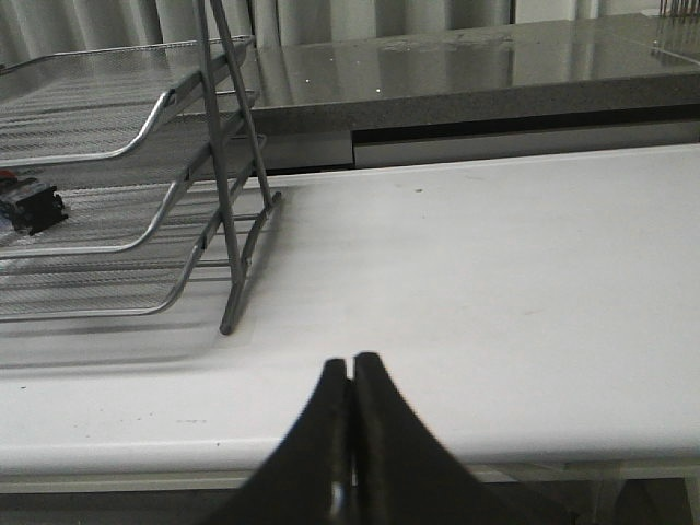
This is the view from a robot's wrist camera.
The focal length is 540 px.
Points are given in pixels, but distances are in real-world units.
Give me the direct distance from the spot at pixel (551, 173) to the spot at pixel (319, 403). 25 inches
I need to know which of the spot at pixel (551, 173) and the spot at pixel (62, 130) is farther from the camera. the spot at pixel (551, 173)
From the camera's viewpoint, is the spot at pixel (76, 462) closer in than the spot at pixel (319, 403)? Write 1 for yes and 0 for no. 0
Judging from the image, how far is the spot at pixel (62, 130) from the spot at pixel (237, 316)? 8 inches
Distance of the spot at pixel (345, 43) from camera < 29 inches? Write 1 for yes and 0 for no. 0
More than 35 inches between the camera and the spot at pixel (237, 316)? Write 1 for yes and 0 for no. 0
